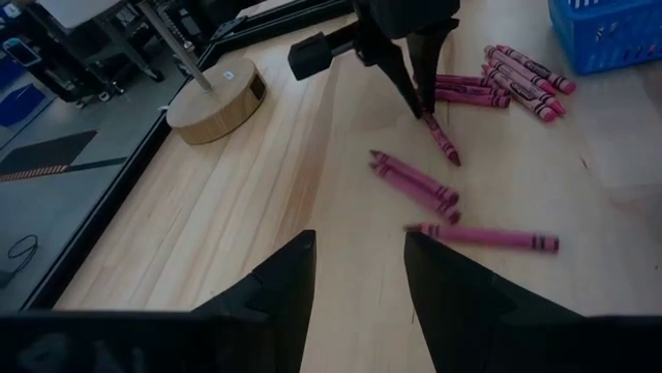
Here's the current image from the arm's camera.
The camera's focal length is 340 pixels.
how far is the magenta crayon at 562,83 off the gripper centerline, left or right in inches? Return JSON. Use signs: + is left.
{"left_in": -6.6}
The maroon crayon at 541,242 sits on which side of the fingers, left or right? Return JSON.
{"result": "right"}
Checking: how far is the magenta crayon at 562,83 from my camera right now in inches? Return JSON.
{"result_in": 10.2}
